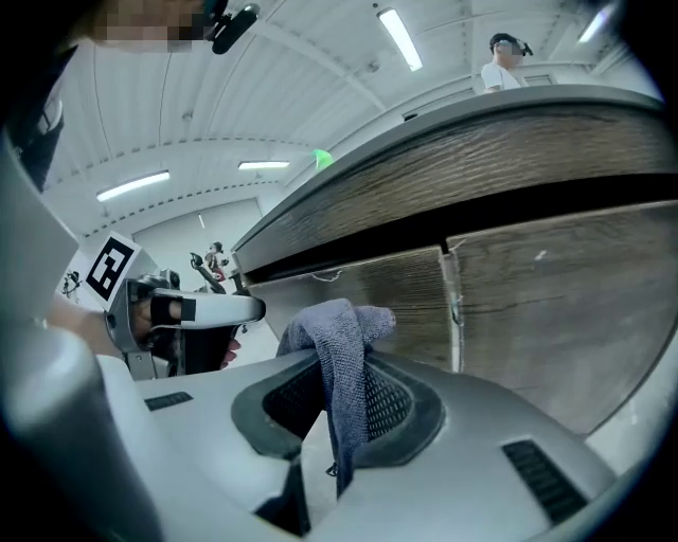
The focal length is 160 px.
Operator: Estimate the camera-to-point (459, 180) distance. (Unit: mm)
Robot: About 85 mm from the camera.
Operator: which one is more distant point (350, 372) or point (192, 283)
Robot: Farther: point (192, 283)
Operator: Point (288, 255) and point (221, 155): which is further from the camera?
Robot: The more distant is point (221, 155).
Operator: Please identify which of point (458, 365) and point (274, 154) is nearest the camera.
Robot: point (458, 365)
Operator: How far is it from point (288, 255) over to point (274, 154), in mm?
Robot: Approximately 4005 mm.
